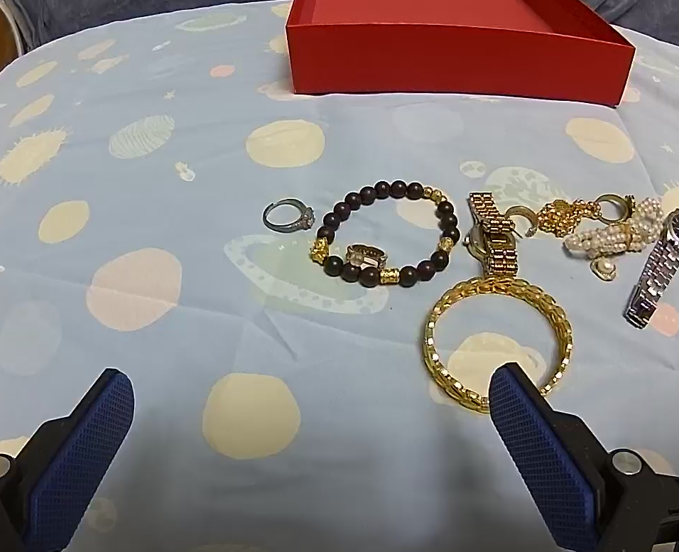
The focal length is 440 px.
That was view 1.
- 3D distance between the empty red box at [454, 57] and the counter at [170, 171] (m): 0.186
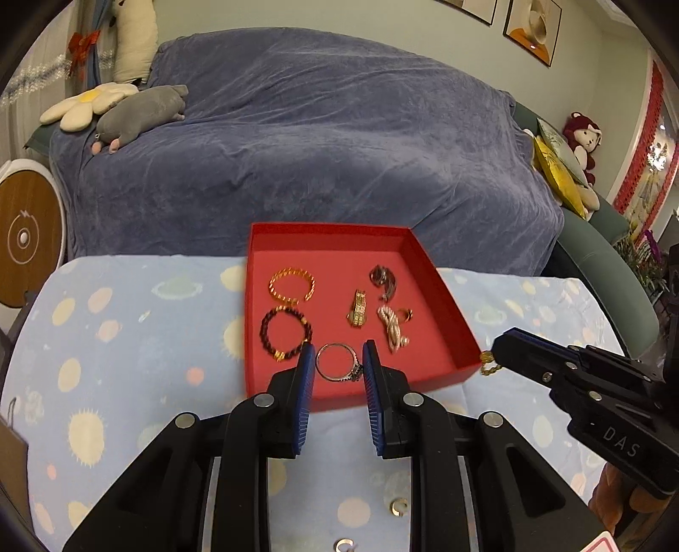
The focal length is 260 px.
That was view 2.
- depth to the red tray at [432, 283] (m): 0.344
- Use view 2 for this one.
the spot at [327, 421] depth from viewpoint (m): 0.226
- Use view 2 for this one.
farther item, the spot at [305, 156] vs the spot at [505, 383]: spot at [305, 156]
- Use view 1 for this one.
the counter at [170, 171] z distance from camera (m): 0.232
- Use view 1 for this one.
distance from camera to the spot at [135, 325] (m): 0.171
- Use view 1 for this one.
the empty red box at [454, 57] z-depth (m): 0.245
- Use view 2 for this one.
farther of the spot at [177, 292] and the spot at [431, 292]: spot at [431, 292]
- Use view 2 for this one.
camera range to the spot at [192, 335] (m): 0.257
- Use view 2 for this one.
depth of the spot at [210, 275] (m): 0.322
